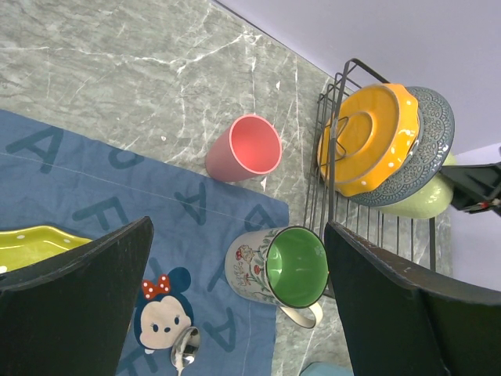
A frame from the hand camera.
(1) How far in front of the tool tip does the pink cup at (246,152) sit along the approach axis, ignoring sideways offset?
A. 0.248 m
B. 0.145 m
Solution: A. 0.248 m
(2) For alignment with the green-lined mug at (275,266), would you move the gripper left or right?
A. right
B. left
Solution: A. right
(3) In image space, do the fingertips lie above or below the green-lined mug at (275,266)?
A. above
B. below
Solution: A. above
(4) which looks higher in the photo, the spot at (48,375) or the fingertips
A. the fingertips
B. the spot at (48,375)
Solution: A. the fingertips
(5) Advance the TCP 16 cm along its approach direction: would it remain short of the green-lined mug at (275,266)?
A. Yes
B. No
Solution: B. No
